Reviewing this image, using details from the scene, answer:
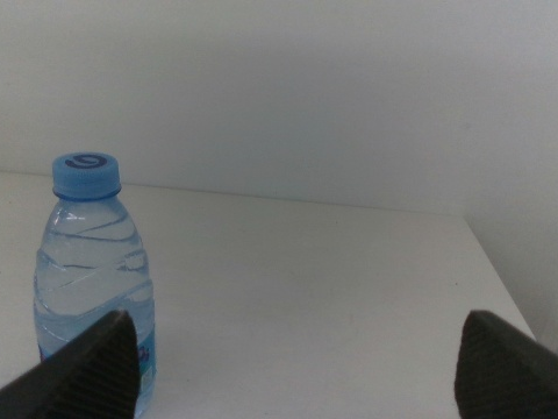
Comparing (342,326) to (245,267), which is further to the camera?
(245,267)

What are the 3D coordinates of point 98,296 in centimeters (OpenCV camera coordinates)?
(-9.5, 4.6, 27.4)

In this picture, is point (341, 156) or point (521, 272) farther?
point (521, 272)

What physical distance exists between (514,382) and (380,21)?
1.744 ft

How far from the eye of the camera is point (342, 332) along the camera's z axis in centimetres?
42.7

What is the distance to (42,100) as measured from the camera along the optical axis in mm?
618

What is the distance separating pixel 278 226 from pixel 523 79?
1.033ft

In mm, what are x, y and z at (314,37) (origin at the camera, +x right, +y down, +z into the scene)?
(39, -187, 578)

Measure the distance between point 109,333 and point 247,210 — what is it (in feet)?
1.71

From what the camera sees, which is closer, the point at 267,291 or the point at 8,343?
the point at 8,343

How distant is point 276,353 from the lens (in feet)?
1.29

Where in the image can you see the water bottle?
(90,279)

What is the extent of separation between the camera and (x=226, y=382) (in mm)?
362

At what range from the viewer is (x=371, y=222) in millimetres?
627

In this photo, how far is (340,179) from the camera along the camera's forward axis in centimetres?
65.0

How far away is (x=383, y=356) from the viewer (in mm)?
405

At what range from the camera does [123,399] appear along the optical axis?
10.8cm

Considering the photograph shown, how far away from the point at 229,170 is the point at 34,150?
0.799ft
